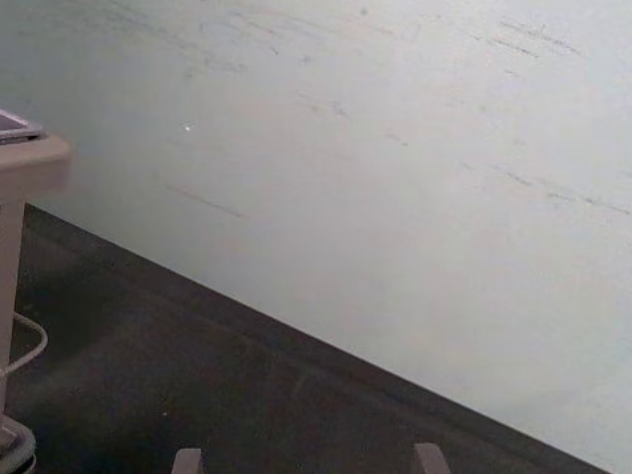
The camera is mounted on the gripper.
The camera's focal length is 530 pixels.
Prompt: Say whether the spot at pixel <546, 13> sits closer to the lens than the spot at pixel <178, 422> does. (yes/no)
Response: no

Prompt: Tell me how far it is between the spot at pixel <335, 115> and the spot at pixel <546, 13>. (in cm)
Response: about 24.5 cm

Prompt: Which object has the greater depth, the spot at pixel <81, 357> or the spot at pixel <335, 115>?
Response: the spot at pixel <335, 115>

